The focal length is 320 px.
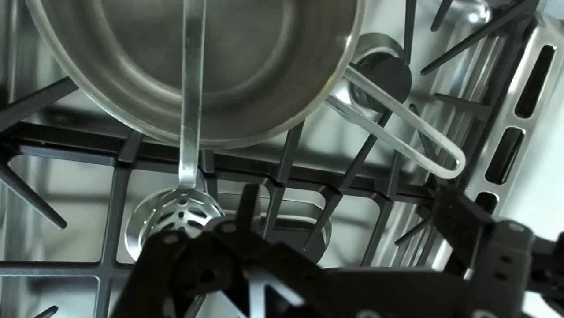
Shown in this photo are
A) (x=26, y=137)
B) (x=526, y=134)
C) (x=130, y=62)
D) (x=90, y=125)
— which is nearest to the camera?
(x=130, y=62)

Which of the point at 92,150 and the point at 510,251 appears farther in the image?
the point at 92,150

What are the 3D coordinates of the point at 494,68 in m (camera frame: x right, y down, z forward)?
(0.253, -0.111, 0.391)

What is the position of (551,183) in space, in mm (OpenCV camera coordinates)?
(345, 30, 420)

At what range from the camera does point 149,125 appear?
18.2 cm

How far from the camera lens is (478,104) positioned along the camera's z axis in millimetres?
395

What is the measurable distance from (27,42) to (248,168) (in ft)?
0.73

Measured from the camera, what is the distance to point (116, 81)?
0.22 meters

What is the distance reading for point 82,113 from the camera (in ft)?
0.98

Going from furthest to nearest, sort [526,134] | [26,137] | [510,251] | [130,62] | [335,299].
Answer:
[526,134] → [26,137] → [130,62] → [510,251] → [335,299]

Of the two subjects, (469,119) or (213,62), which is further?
(469,119)

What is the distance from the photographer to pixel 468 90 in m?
0.41

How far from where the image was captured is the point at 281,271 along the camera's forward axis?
8.7 centimetres

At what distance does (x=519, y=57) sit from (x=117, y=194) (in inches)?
18.29

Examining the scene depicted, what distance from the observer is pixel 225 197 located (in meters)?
0.36

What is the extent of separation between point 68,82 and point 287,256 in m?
0.24

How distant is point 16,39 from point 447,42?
0.45m

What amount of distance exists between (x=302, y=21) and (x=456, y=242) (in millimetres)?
190

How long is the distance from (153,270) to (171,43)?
0.21m

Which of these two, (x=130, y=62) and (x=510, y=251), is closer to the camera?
(x=510, y=251)

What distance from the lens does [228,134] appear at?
20.3 centimetres

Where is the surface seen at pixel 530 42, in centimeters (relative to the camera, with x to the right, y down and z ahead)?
(28.0, -13.4, 36.9)

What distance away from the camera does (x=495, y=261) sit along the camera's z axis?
0.298 feet
